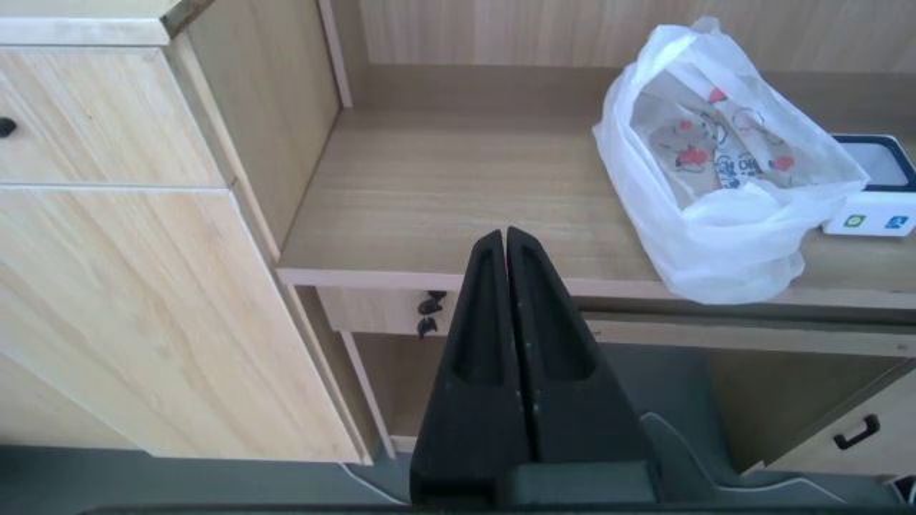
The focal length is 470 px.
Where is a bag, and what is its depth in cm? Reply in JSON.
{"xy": [713, 223], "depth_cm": 39.1}
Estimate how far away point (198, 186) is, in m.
0.374
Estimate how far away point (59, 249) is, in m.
0.429
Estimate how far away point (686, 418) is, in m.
0.962
